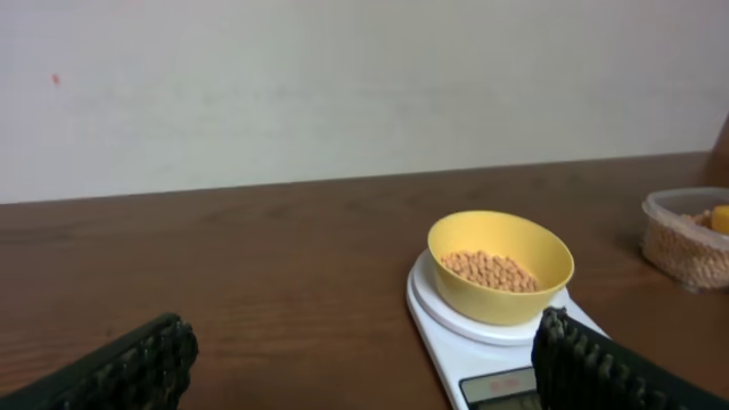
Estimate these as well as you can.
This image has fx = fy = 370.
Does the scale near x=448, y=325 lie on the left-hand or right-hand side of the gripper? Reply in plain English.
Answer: Measured against the claw, the scale near x=448, y=325 lies right.
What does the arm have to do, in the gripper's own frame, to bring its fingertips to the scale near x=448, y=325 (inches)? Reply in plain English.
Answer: The fingertips will meet the scale near x=448, y=325 after a gripper-frame move of 2.6 in right, 5.9 in down and 6.3 in forward.
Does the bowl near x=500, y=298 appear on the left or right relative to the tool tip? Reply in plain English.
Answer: Horizontally, the bowl near x=500, y=298 is offset from the gripper to the right.
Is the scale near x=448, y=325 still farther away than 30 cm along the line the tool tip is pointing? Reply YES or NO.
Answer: NO.
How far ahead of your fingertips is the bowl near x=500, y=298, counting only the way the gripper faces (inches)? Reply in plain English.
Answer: Along the gripper's pointing direction, the bowl near x=500, y=298 lies ahead of the fingertips by 5.5 in.
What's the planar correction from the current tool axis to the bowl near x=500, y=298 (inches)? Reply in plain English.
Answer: In the end effector's frame, pointing the fingers straight at the bowl near x=500, y=298 calls for a shift of 3.8 in right and 4.2 in down.
